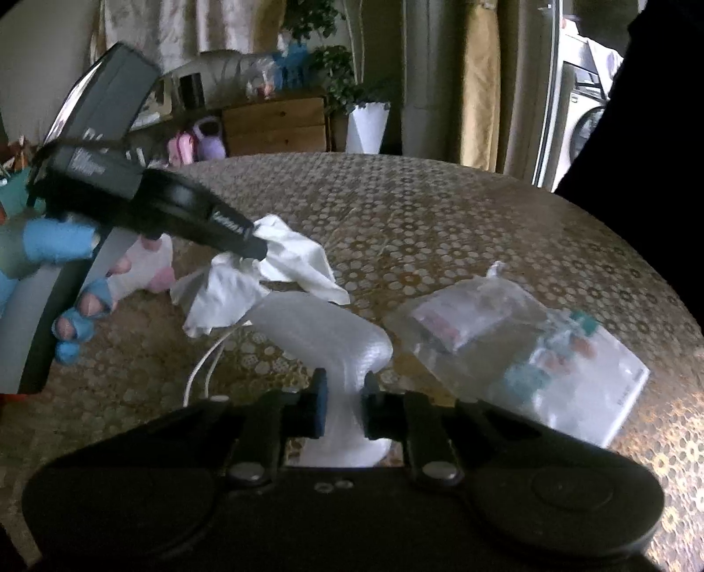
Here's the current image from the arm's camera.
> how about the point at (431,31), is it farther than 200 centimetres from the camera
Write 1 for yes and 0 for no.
0
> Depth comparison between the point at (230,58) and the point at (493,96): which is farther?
the point at (230,58)
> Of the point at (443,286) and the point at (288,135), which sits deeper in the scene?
the point at (288,135)
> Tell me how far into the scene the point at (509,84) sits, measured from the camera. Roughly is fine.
106 centimetres
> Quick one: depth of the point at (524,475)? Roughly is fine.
5 centimetres
